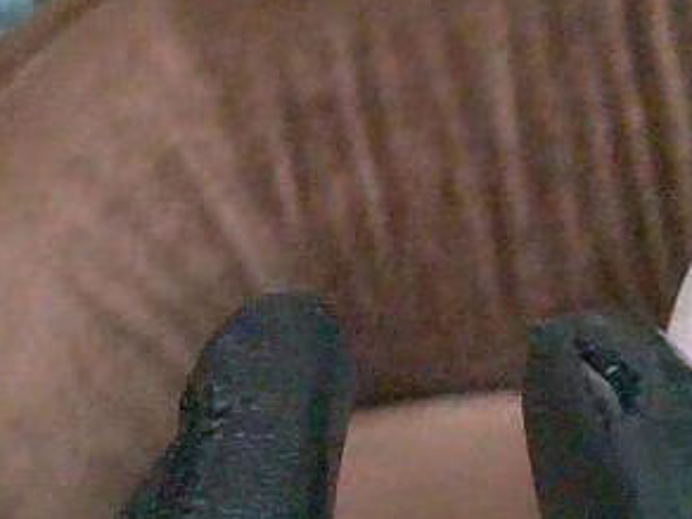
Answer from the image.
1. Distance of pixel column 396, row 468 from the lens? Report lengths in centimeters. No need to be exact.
Depth: 66 cm.
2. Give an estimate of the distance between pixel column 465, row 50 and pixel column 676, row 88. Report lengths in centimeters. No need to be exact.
Around 13 cm.
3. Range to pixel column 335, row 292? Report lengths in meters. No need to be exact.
About 0.68 m.
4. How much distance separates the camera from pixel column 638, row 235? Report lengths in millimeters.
Approximately 615 mm.
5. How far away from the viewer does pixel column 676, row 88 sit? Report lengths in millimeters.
It's 582 mm away.
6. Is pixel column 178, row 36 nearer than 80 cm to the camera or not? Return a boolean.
true
